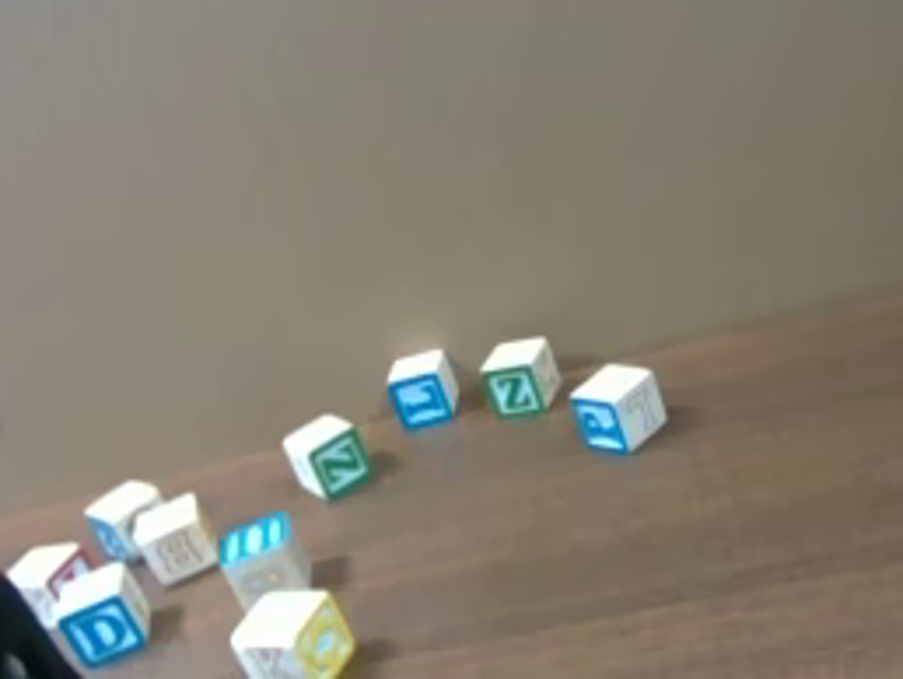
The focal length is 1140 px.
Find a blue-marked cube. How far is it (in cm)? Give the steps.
Location: (103, 600)
Opposite edges: (85, 579), (122, 655)
Apparent span = √((122 − 85)² + (655 − 579)²) = 85 px
True span ≈ 3.8 cm
Depth = focal length × true span ÷ apparent span = 1140 × 3.8 ÷ 85 = 51.0 cm
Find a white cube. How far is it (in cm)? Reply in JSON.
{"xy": [134, 495], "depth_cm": 59.1}
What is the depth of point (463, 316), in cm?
64.0
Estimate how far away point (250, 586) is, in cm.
49.6
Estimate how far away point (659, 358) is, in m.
0.621
